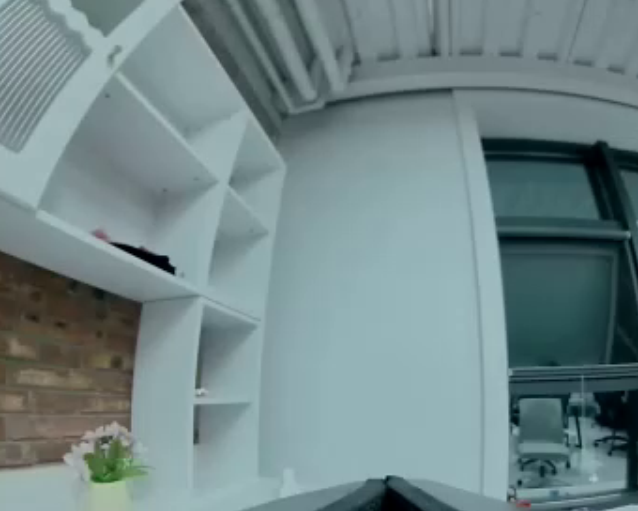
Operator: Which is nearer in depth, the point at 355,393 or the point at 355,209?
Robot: the point at 355,393
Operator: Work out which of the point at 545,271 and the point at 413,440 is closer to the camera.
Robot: the point at 413,440
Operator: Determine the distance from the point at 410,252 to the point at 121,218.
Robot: 1.025 meters
